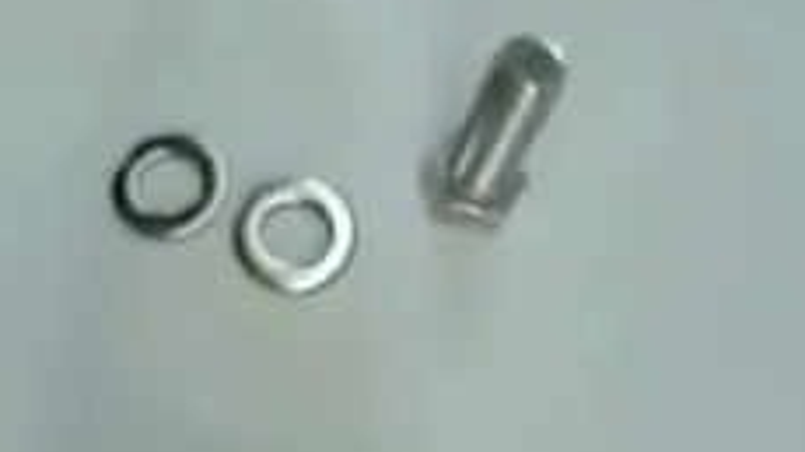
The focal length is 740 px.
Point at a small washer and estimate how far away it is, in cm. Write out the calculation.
Pixel: (281, 197)
Edge pixels: (255, 276), (337, 195)
Size in pixels = √((337 − 255)² + (276 − 195)²) = 115 px
Actual size ≈ 3.5 cm
Distance = focal length × actual size / size in pixels = 740 × 3.5 / 115 = 22.5 cm
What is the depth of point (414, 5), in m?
0.252
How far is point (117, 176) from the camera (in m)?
0.218
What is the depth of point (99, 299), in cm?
20.7
